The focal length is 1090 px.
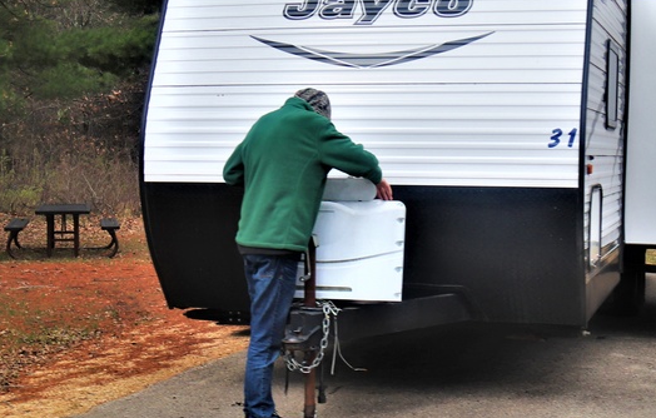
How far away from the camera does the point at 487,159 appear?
6.38m

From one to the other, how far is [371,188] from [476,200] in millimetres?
635

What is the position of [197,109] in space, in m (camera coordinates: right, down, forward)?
(-0.82, -0.63, 6.99)

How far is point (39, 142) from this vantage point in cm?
3209

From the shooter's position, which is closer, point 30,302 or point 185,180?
point 185,180

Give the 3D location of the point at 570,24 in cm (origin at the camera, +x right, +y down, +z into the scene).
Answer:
(143, -109, 639)

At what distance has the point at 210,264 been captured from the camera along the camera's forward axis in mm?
6943

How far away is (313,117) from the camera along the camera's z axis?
583 cm

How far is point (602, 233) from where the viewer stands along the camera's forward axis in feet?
24.5

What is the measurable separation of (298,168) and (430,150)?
42.4 inches

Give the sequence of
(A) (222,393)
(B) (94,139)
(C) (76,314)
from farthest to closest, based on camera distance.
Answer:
(B) (94,139)
(C) (76,314)
(A) (222,393)

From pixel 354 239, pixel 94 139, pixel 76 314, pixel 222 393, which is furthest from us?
pixel 94 139

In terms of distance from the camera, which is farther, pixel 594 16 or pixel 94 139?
pixel 94 139

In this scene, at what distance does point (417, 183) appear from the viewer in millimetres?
6516

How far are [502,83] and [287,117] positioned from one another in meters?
1.41

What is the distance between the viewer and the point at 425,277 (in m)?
6.67

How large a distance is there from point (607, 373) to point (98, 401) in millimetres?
3562

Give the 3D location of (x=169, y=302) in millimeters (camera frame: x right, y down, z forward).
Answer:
(-1030, 610, 7212)

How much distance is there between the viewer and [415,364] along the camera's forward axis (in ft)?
26.8

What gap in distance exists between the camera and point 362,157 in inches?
233

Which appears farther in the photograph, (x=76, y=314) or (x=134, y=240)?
(x=134, y=240)

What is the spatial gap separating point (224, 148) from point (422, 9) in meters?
1.49

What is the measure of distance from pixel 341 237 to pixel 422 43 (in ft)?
4.46
